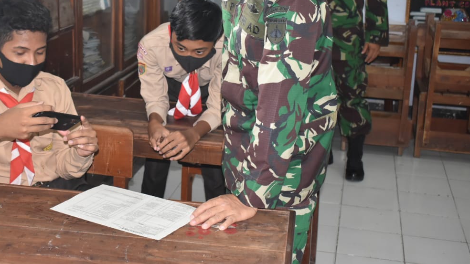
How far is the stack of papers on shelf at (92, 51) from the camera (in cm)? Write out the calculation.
Edge pixels: (86, 29), (87, 79)
True size ≈ 31.8 cm
Size in pixels = sqrt((87 - 86)^2 + (79 - 29)^2) = 50 px
Focal length ≈ 600 px
Distance = focal length * true size / size in pixels = 600 * 31.8 / 50 = 381.6 cm
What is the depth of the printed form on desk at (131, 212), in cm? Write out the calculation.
Edge pixels: (50, 208), (194, 209)
True size ≈ 39.4 cm
Size in pixels = sqrt((194 - 50)^2 + (209 - 208)^2) = 144 px
Distance = focal length * true size / size in pixels = 600 * 39.4 / 144 = 164.2 cm
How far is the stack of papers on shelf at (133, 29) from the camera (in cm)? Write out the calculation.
Edge pixels: (129, 2), (129, 58)
True size ≈ 41.2 cm
Size in pixels = 58 - 2 = 56 px
Distance = focal length * true size / size in pixels = 600 * 41.2 / 56 = 441.4 cm
